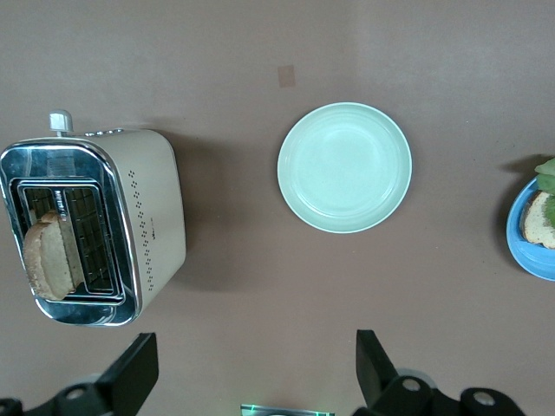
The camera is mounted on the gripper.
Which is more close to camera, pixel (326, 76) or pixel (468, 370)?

Going with pixel (326, 76).

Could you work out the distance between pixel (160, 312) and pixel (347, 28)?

Close to 23.2in.

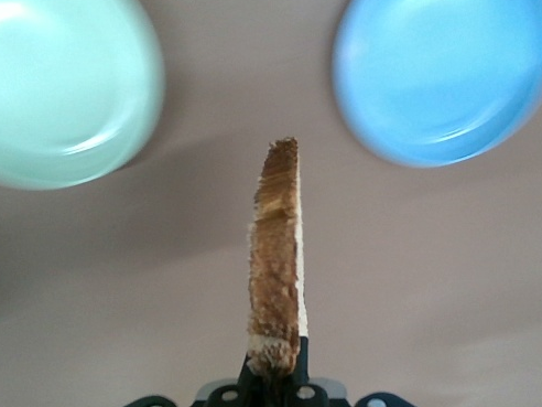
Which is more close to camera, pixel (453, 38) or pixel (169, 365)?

Going with pixel (453, 38).

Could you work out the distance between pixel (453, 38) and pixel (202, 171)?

Close to 10.6in.

